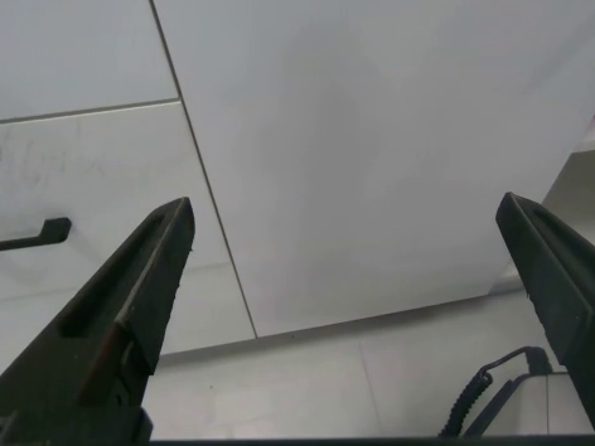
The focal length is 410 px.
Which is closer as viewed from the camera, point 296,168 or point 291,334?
point 296,168

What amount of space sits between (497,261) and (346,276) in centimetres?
23.9

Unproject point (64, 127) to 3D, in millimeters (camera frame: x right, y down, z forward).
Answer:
(-171, -70, 310)

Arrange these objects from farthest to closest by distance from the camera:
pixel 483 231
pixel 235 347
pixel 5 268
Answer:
pixel 235 347, pixel 483 231, pixel 5 268

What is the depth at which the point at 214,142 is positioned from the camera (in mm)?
343

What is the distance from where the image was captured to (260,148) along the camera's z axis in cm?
35.5

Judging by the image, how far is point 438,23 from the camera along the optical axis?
0.29 meters

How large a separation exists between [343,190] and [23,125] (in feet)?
0.89

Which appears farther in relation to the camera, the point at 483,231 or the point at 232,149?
the point at 483,231

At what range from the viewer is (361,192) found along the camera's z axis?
0.42 metres

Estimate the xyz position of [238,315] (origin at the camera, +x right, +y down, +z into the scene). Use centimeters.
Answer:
(-8.1, 12.9, 57.4)

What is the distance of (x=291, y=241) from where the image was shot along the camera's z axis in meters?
0.46

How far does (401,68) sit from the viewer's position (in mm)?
318

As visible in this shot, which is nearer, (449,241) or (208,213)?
(208,213)

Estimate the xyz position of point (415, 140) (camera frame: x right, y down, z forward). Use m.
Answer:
(0.110, -0.076, 0.379)

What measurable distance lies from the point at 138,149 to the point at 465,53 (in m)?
0.27

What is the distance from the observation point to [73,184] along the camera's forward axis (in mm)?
353

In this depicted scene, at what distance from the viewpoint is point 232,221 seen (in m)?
0.42

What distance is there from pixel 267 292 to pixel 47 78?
0.34 m

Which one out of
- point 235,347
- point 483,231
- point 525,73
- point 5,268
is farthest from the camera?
point 235,347

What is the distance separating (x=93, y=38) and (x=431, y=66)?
0.789ft

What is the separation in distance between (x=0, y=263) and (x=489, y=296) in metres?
0.78

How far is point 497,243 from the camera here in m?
0.56
